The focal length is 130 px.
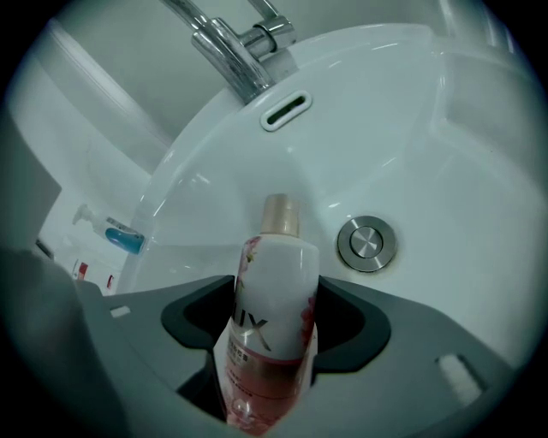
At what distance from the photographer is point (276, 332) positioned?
0.06 meters

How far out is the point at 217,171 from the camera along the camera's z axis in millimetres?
134

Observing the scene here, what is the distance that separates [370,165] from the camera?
5.01 inches

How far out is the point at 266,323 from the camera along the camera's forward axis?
6.5 cm

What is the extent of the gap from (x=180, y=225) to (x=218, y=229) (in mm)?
61

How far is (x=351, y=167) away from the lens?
13.0 centimetres

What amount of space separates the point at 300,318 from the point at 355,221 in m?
0.11

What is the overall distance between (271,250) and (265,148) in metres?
0.10

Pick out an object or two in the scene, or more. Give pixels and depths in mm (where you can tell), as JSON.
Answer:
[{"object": "round chrome drain plug", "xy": [367, 242], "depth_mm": 119}, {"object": "white ceramic sink basin", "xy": [428, 146]}]

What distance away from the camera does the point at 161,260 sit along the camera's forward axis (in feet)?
0.60

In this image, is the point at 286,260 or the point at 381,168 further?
the point at 381,168

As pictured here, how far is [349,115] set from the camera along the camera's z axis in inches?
3.96

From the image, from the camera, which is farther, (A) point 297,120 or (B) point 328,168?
(B) point 328,168

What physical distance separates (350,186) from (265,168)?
0.10 m

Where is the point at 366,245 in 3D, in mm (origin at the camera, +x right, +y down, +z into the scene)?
(97, 33, 119)

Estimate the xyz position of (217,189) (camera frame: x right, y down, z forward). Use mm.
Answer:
(-69, -31, 145)

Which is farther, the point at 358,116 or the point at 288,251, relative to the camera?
the point at 358,116

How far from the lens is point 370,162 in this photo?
126 mm
